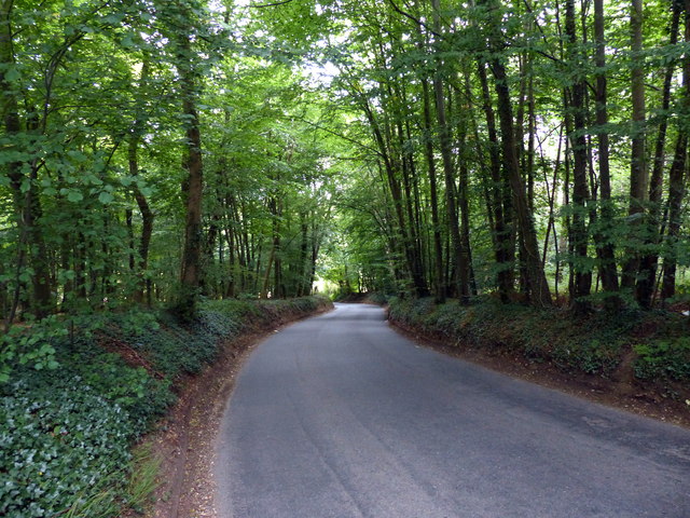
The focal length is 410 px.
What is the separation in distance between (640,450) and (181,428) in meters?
5.26

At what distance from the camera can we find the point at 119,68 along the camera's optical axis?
4891 mm

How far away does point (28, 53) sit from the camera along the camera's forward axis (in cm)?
353

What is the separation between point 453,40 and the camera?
25.1 ft

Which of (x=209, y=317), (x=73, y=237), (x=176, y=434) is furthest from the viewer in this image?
(x=209, y=317)

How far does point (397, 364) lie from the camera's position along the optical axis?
893cm

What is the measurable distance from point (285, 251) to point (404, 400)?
1717cm

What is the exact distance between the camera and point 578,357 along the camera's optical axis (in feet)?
21.9

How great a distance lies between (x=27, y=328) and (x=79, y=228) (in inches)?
40.5

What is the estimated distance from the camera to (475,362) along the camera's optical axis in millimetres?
8820

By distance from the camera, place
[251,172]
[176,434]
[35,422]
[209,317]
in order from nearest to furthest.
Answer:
[35,422]
[176,434]
[209,317]
[251,172]

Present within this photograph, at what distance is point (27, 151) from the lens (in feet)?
10.8

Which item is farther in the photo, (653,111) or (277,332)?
(277,332)

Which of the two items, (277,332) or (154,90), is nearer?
(154,90)

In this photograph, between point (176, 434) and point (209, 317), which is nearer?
point (176, 434)

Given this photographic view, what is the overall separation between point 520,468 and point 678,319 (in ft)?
13.8

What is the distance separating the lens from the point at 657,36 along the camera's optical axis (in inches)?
352

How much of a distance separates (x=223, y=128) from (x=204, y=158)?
6.48 feet

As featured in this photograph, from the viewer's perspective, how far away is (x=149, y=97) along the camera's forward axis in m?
4.57

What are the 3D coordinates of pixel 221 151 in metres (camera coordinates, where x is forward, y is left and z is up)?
(10.73, 3.24, 2.81)

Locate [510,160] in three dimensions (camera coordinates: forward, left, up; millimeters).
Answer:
(9133, -3693, 2201)

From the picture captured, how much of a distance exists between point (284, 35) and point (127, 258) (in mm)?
8239

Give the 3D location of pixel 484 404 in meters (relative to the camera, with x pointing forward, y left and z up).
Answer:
(5.93, -2.02, -2.10)
